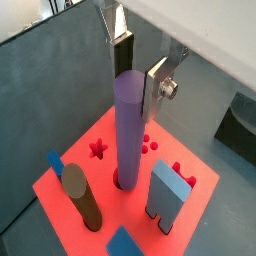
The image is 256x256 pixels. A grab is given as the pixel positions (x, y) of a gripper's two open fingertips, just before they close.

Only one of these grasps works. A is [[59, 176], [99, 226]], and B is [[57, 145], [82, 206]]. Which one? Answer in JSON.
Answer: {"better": "A", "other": "finger_hits_object"}

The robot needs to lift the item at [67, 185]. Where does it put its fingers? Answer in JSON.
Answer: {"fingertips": [[65, 211], [96, 178]]}

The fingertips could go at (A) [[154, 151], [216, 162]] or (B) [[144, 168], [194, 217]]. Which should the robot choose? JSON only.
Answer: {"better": "B", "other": "misses"}

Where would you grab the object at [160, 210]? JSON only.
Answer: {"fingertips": [[146, 177], [187, 215]]}

